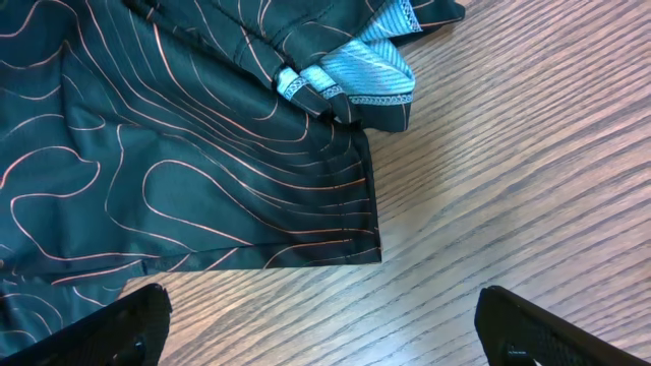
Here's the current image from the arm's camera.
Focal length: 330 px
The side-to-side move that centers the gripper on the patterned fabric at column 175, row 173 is 0.090 m left.
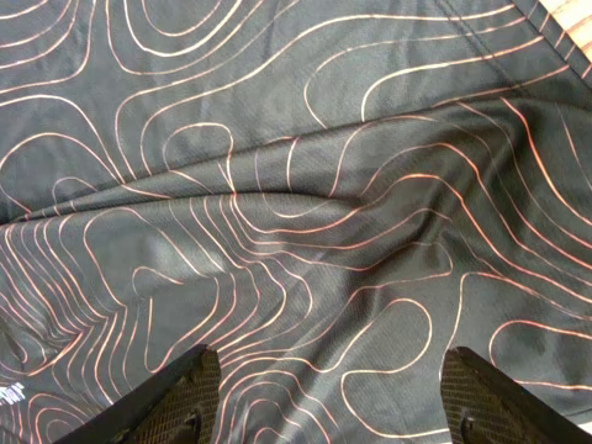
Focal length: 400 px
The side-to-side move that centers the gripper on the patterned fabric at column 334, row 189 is 0.002 m right.
